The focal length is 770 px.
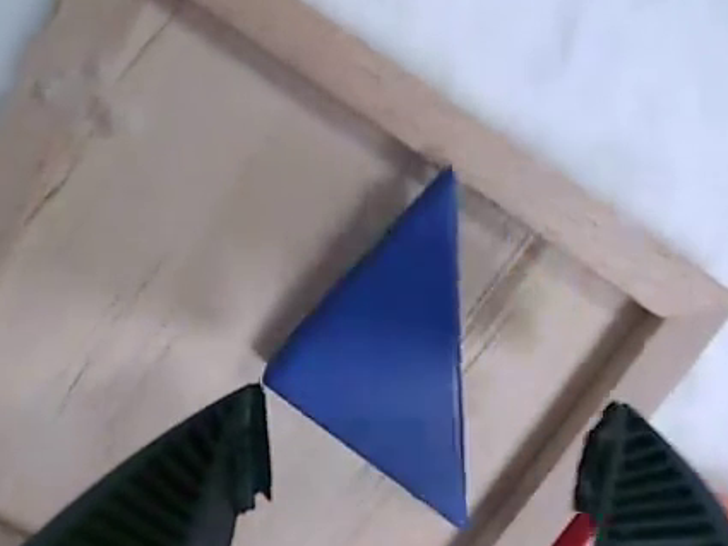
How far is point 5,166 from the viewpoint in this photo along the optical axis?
128 millimetres

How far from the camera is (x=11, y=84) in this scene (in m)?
0.130

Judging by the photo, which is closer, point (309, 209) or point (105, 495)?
point (105, 495)

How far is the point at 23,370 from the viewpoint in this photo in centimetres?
13.9

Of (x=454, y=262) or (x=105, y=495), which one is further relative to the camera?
(x=454, y=262)

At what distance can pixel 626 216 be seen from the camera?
14.0 cm

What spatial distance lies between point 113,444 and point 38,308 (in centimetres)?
2.9

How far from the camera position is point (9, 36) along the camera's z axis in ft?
0.422

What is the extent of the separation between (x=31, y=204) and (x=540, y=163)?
8.6 cm

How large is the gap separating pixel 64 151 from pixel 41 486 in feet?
0.210

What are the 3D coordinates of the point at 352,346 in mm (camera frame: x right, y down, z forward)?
(-2, 13, 131)

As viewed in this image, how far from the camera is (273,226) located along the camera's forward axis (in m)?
0.136

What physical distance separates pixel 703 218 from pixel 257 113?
3.18 inches

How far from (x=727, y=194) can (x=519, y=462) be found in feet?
0.200

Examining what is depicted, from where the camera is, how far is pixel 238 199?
5.29 inches

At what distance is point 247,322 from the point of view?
0.456 feet

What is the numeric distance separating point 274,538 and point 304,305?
47 millimetres

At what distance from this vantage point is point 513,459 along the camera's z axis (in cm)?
14.6

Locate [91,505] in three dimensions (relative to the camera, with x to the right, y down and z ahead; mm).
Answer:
(-34, 29, 94)

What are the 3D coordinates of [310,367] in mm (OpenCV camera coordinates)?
(-9, 16, 131)
